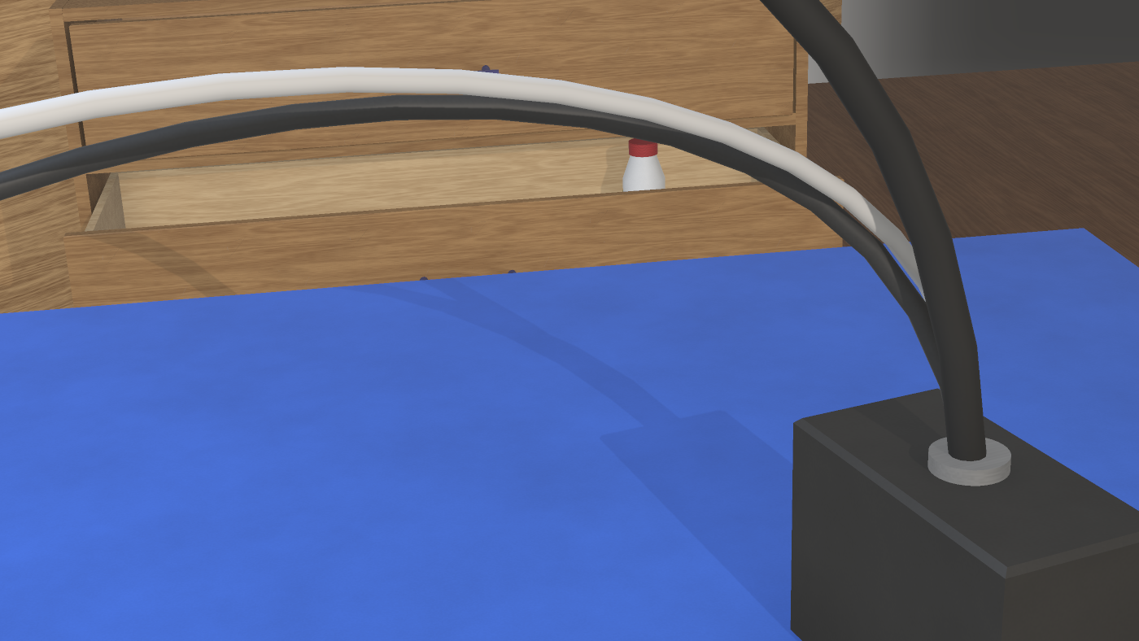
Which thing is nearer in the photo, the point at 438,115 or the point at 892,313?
the point at 438,115

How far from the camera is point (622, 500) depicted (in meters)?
0.656

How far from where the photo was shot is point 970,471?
482mm

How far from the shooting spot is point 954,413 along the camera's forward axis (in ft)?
1.579

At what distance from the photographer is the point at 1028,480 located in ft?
1.591

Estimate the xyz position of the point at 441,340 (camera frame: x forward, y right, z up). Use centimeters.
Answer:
(82.3, -6.3, -1.0)

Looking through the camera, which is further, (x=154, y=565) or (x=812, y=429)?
(x=154, y=565)

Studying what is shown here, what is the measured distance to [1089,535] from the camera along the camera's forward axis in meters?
0.453

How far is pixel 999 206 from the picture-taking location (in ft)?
11.219

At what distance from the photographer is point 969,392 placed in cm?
47.7

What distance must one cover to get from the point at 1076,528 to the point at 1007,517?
1.9 cm

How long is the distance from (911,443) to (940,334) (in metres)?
0.052

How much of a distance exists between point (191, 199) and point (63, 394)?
1.018m

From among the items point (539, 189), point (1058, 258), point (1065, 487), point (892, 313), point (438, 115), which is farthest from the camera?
point (539, 189)

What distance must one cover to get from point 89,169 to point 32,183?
14 mm

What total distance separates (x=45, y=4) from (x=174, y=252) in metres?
1.467

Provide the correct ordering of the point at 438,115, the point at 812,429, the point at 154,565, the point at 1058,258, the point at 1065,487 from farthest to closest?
the point at 1058,258 → the point at 154,565 → the point at 812,429 → the point at 1065,487 → the point at 438,115

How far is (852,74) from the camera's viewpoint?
42.9 centimetres

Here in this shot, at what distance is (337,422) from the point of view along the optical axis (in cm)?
73.6

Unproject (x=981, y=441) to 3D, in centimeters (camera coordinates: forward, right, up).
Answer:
(48.6, 12.0, -3.5)

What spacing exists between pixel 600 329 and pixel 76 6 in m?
0.960

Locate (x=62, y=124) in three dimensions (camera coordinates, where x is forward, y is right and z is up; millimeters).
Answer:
(334, -102, 39)

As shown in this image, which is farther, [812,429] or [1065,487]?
[812,429]
